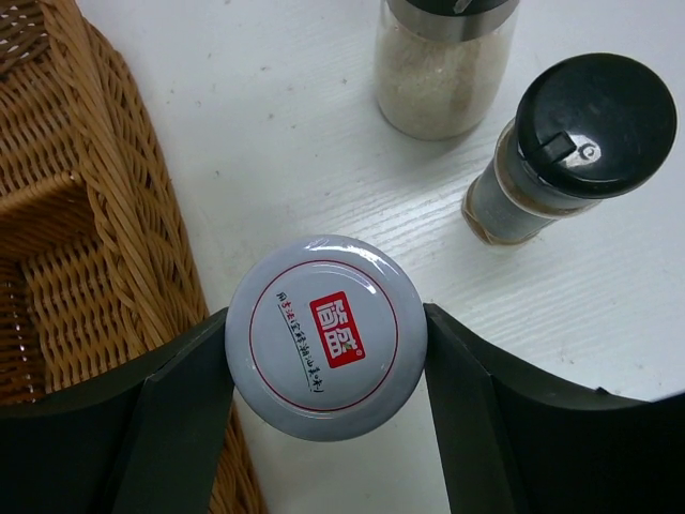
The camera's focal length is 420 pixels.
> I'm wondering whether the red logo at (334,320) is less wide than 3 centimetres.
yes
> The red logo at (334,320) length? A rough figure will do.
2 centimetres
> Can you estimate how far the red logo at (334,320) is from the black-lidded jar at (591,133)? A rough figure will do.
9 centimetres
